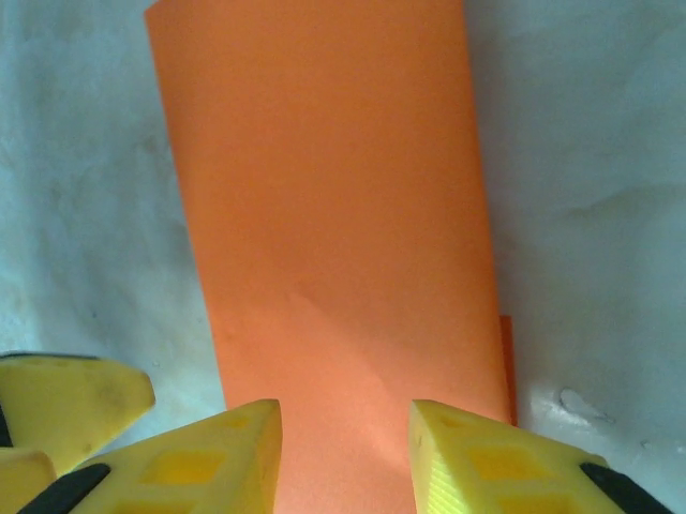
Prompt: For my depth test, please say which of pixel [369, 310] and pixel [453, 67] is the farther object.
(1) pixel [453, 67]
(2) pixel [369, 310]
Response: (2)

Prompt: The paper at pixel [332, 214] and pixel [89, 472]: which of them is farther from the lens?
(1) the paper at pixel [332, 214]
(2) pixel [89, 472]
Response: (1)

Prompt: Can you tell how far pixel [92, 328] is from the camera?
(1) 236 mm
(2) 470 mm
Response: (1)

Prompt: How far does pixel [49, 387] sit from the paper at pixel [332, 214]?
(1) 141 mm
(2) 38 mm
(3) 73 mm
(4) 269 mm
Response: (1)

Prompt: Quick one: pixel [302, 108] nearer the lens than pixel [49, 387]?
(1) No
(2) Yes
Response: (2)

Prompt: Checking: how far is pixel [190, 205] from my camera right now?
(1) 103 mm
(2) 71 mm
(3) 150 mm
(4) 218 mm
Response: (3)

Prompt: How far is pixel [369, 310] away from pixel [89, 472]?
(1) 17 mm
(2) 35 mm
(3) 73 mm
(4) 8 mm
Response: (3)

